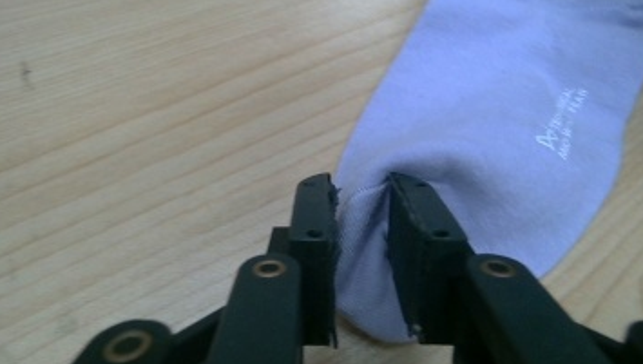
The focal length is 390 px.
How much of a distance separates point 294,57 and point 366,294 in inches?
3.90

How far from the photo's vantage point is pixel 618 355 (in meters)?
0.06

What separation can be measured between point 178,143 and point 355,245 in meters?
0.07

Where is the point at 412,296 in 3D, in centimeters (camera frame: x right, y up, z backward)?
(1.8, -2.3, -7.9)

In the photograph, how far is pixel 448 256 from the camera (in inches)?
2.85

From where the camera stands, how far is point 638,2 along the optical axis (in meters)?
0.16

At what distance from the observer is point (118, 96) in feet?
0.47

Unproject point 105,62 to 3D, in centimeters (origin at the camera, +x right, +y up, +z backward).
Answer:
(-8.4, 4.7, -15.3)

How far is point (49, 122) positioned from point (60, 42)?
40mm

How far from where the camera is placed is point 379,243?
9.9 cm

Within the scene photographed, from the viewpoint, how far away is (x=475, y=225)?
100 mm

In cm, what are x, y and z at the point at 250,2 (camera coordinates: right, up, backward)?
(-3.0, 7.6, -16.7)

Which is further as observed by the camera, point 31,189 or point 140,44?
point 140,44

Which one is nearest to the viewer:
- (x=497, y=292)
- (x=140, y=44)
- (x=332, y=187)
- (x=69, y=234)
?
(x=497, y=292)

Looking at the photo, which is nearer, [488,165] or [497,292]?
[497,292]

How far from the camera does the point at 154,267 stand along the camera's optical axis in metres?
0.12

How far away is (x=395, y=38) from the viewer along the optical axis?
0.16 meters

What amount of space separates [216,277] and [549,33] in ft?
0.49

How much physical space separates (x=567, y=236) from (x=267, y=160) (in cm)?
9.0

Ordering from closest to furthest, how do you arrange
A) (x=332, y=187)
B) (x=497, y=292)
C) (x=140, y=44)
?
(x=497, y=292) → (x=332, y=187) → (x=140, y=44)

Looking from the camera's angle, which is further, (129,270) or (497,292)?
(129,270)

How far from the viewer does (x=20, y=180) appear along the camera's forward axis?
0.13 meters

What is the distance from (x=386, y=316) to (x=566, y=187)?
6.0cm
